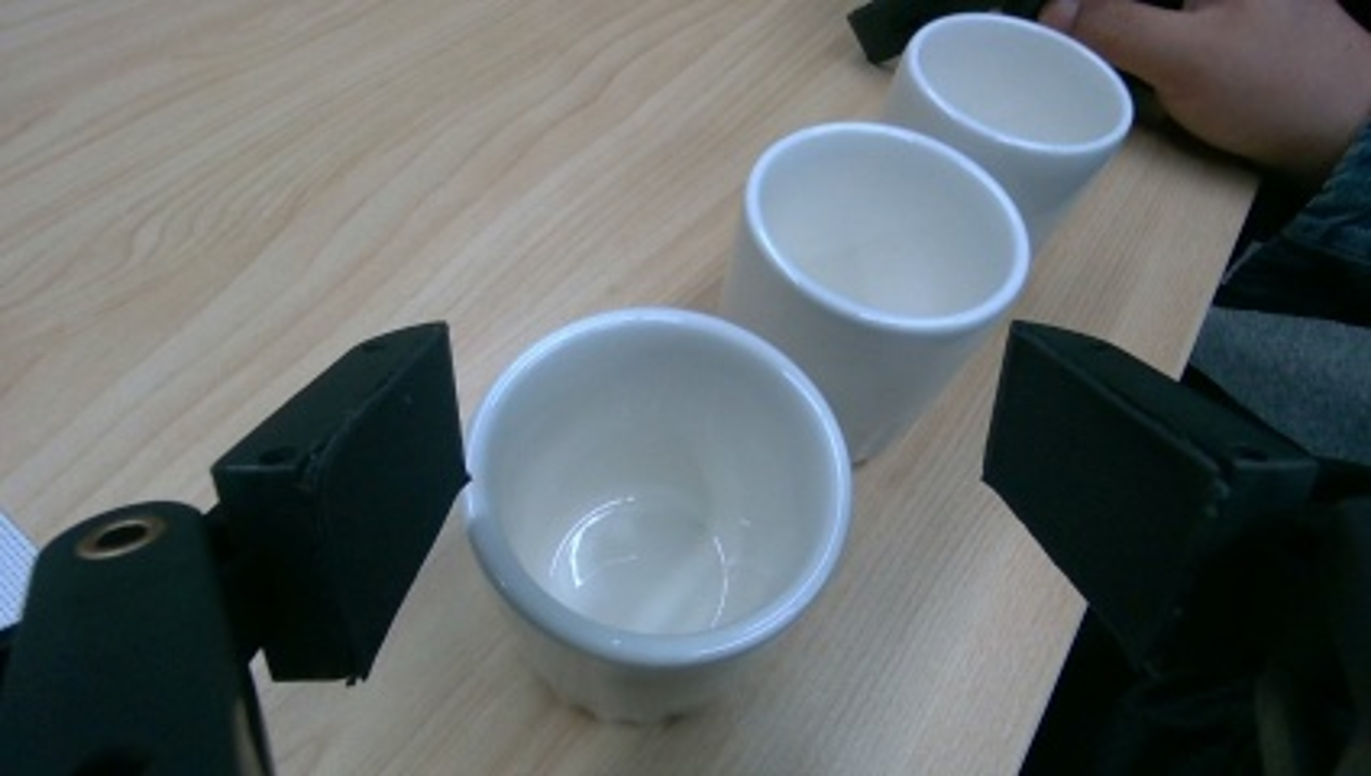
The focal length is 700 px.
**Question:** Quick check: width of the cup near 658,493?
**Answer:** 0.061 m

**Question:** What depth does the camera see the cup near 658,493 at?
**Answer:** 0.175 m

